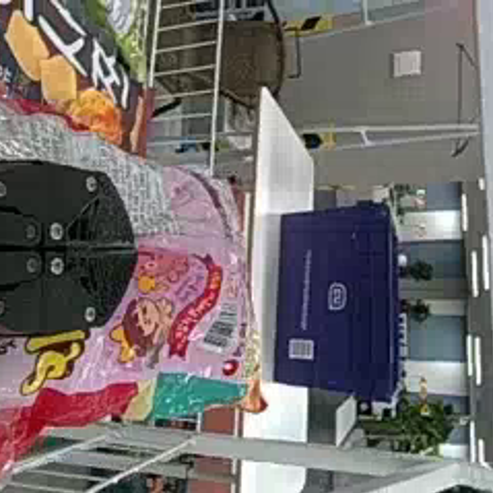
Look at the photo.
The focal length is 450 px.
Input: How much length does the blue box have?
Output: 50 cm.
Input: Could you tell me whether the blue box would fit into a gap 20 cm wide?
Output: No.
